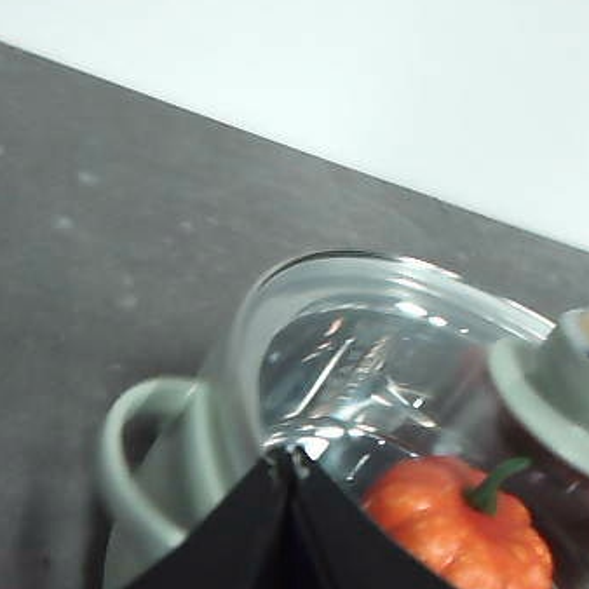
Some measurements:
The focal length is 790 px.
Turn the image a quarter turn anticlockwise: which of the lid at [413, 366] or the orange pumpkin at [466, 537] is then nearer the left-hand edge?
The lid.
Would turning the camera left swing it away from or toward the orange pumpkin at [466, 537]?
Away from.
For a loop over y counting up from 0 in top-left-origin pixel coordinates, which is reached first, the orange pumpkin at [466, 537] or the lid at [413, 366]?
The lid.
Starting from the centre of the picture, which direction leads toward the orange pumpkin at [466, 537], right or left?
Right.
If the robot turned its wrist camera as little as possible so that the lid at [413, 366] ended up dead centre, would it turn right or left?
Right.
